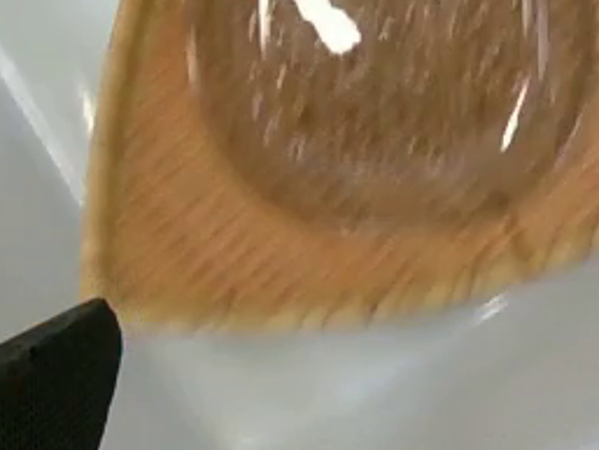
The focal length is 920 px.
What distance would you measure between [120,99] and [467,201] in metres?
0.124

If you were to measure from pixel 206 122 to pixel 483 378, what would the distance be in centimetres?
14.6

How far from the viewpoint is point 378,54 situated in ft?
1.037

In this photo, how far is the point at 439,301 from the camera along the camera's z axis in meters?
0.315

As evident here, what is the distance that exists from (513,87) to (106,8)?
0.163 meters

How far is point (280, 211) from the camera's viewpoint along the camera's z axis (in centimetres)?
32.3

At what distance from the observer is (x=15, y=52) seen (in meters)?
0.376

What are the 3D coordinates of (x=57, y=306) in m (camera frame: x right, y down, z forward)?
(-0.089, 0.030, 0.355)

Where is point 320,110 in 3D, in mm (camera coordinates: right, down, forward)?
(8, -40, 322)

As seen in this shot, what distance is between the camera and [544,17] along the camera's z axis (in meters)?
0.299

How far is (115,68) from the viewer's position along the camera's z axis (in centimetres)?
32.4

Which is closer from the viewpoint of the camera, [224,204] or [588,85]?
[588,85]

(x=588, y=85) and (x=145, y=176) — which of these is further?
(x=145, y=176)

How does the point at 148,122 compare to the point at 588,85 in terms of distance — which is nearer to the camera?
the point at 588,85

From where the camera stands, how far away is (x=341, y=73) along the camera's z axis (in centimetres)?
32.0

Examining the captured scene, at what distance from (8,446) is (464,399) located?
0.872ft

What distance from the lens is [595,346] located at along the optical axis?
0.346 metres

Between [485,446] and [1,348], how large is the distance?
0.225 m

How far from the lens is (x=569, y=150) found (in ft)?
0.984

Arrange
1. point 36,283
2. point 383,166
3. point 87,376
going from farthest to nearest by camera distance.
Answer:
point 36,283 → point 383,166 → point 87,376

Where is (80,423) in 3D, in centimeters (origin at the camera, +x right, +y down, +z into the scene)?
(-3.1, 2.9, 13.8)

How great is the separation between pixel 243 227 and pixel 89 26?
10.9 cm

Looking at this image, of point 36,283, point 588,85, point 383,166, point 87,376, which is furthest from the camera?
point 36,283
